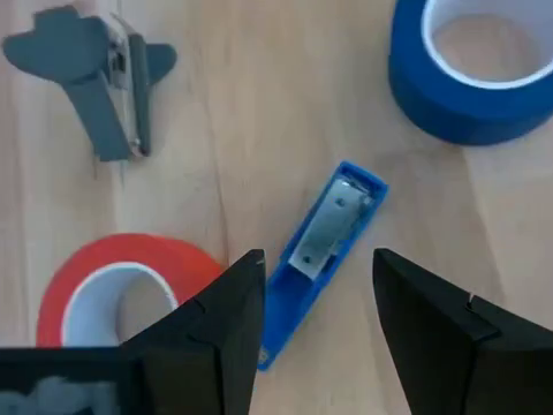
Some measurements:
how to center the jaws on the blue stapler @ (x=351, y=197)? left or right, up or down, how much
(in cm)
Right: 0.9 centimeters, up: 1.4 centimeters.

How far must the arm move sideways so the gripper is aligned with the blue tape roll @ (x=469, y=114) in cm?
Right: 3.9 centimeters.

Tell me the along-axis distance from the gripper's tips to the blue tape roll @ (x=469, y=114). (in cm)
Around 1.2 centimeters.

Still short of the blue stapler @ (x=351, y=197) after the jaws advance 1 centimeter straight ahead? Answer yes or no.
Yes.

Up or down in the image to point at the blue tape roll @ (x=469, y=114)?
Up.

